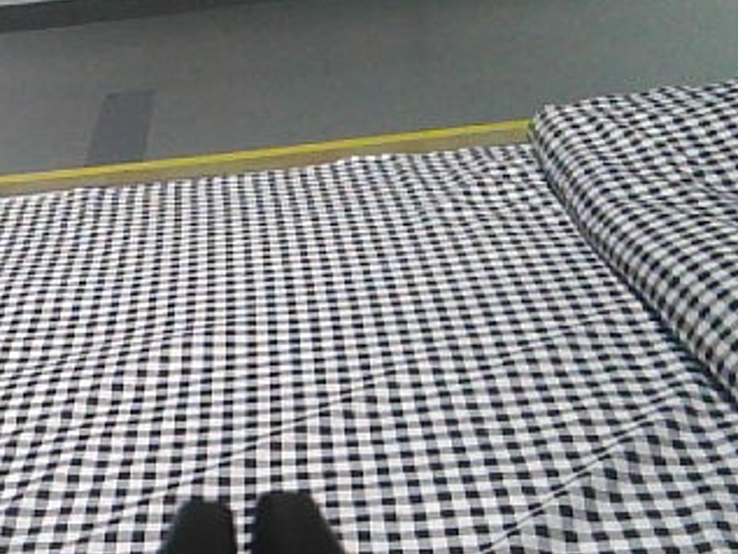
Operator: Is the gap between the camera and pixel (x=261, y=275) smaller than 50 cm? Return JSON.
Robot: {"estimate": false}
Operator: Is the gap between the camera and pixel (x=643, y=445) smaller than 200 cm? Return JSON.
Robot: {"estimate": true}
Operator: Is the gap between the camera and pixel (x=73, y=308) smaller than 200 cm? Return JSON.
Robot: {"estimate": true}
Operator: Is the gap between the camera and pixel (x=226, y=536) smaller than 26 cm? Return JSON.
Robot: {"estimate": true}
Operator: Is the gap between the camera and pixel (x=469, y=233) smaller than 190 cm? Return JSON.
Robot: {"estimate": true}
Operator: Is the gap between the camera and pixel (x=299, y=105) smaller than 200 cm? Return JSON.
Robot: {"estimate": false}
